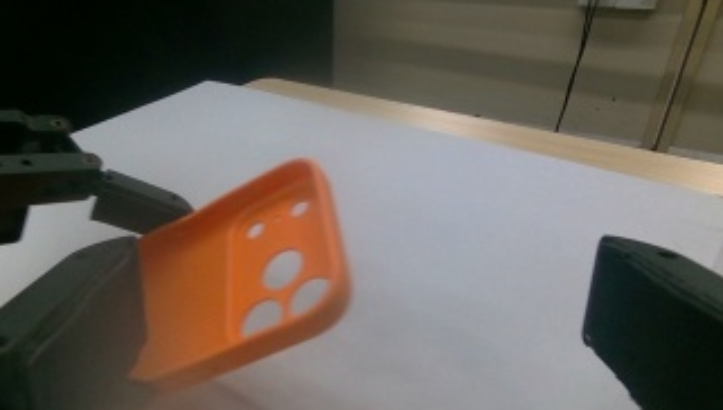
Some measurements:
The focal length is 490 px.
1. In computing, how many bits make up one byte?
Eight bits.
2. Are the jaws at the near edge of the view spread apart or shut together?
They are open, with a wide gap between them.
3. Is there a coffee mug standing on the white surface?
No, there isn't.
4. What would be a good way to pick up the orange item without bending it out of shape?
Grip it gently by its rim, since it looks thin and could flex if squeezed hard.
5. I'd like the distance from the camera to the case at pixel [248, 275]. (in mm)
173mm
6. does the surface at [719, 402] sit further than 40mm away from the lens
yes
